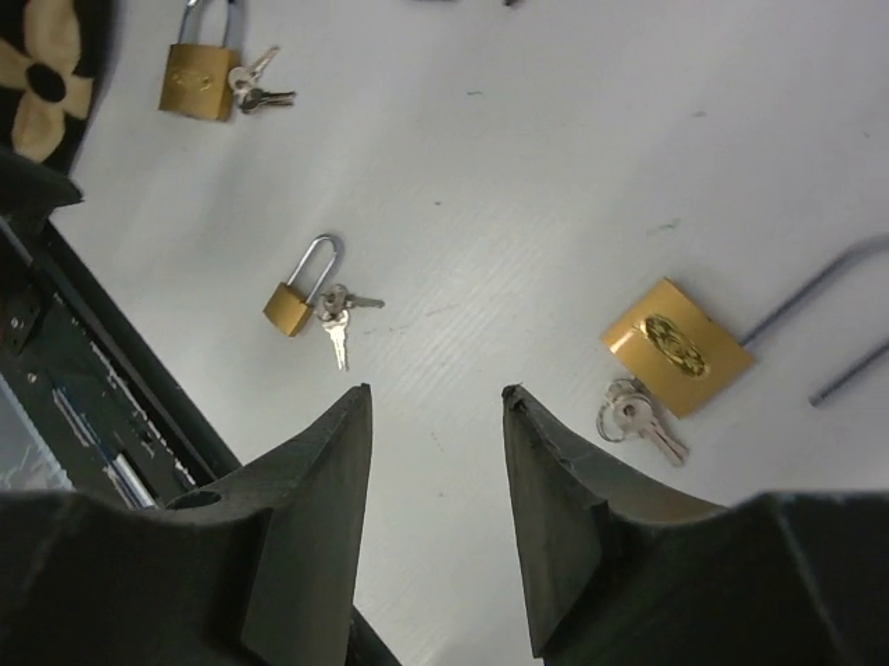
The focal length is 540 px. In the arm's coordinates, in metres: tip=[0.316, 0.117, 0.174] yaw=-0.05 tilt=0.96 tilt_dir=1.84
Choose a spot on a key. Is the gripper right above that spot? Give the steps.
Key: at (634, 415)
Spot straight below the gripper: (562, 366)
Gap right in the picture: about 0.038 m
Gap up in the picture: about -0.024 m
Picture right, in the arm's axes = (cos(yaw), sin(yaw)) = (cos(-0.05), sin(-0.05)) = (0.999, -0.050)
Picture up, in the arm's axes = (-sin(yaw), cos(yaw)) = (0.050, 0.999)
Move = gap right * picture right + gap up * picture up = 0.038 * (0.999, -0.050) + (-0.024) * (0.050, 0.999) = (0.037, -0.026) m
New position = tip + move = (0.316, 0.117) + (0.037, -0.026) = (0.353, 0.091) m
Length of the move = sqrt(0.037^2 + (-0.026)^2) = 0.045 m
Lined up (within 0.02 m)? 0.045 >= 0.02, so no
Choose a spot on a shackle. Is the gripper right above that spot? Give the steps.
Shackle: at (871, 246)
Spot straight below the gripper: (562, 366)
Gap right in the picture: about 0.140 m
Gap up in the picture: about 0.058 m
Picture right, in the arm's axes = (cos(yaw), sin(yaw)) = (cos(-0.05), sin(-0.05)) = (0.999, -0.050)
Picture up, in the arm's axes = (-sin(yaw), cos(yaw)) = (0.050, 0.999)
Move = gap right * picture right + gap up * picture up = 0.140 * (0.999, -0.050) + 0.058 * (0.050, 0.999) = (0.143, 0.051) m
New position = tip + move = (0.316, 0.117) + (0.143, 0.051) = (0.459, 0.168) m
Length of the move = sqrt(0.143^2 + 0.051^2) = 0.152 m
Lined up (within 0.02 m)? 0.152 >= 0.02, so no
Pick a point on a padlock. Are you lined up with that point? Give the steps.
Padlock: at (196, 90)
Spot straight below the gripper: (562, 366)
Gap right in the picture: about -0.268 m
Gap up in the picture: about 0.199 m
Picture right, in the arm's axes = (cos(yaw), sin(yaw)) = (cos(-0.05), sin(-0.05)) = (0.999, -0.050)
Picture up, in the arm's axes = (-sin(yaw), cos(yaw)) = (0.050, 0.999)
Move = gap right * picture right + gap up * picture up = -0.268 * (0.999, -0.050) + 0.199 * (0.050, 0.999) = (-0.258, 0.212) m
New position = tip + move = (0.316, 0.117) + (-0.258, 0.212) = (0.058, 0.329) m
Length of the move = sqrt((-0.258)^2 + 0.212^2) = 0.334 m
Lined up (within 0.02 m)? 0.334 >= 0.02, so no
